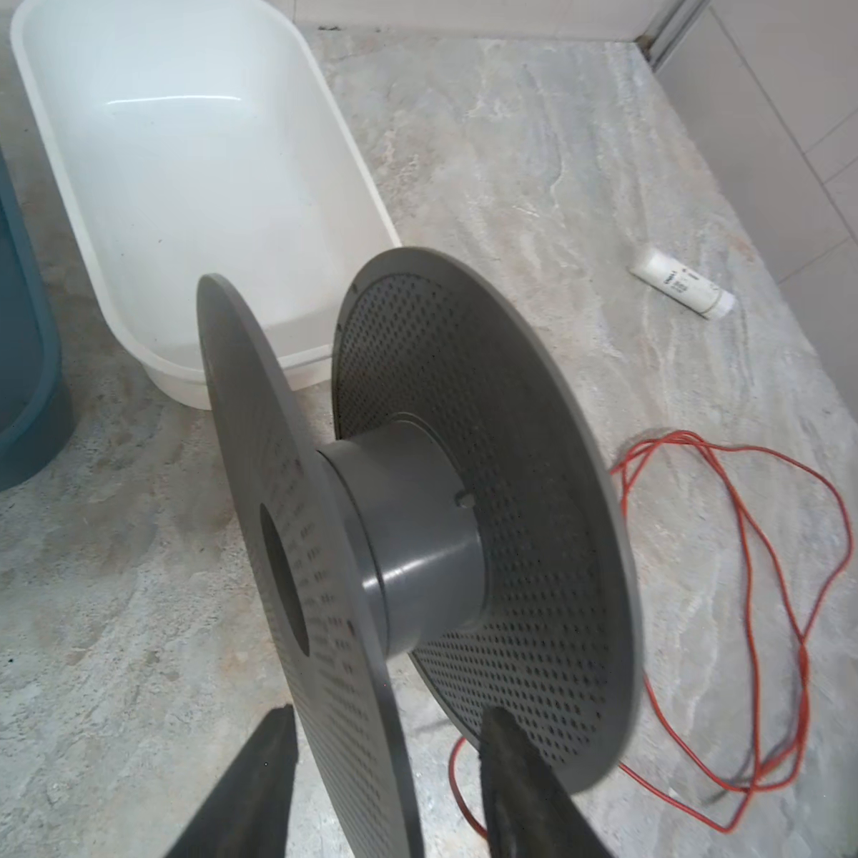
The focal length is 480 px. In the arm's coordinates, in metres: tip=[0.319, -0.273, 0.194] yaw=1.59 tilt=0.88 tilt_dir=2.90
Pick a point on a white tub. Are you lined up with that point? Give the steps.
White tub: pixel (205, 159)
Where the gripper would land if it went straight down: (385, 734)
Offset right in the picture ≈ -0.078 m
Offset up in the picture ≈ 0.316 m
Picture right, in the arm's axes = (cos(yaw), sin(yaw)) = (cos(1.59), sin(1.59)) = (-0.019, 1.000)
Picture up, in the arm's axes = (-sin(yaw), cos(yaw)) = (-1.000, -0.019)
Move = offset right * picture right + offset up * picture up = -0.078 * (-0.019, 1.000) + 0.316 * (-1.000, -0.019) = (-0.315, -0.084) m
Target = tip + move = (0.319, -0.273) + (-0.315, -0.084) = (0.004, -0.357) m
Distance to move = sqrt((-0.315)^2 + (-0.084)^2) = 0.326 m
Lined up (within 0.02 m)? 0.326 >= 0.02, so no
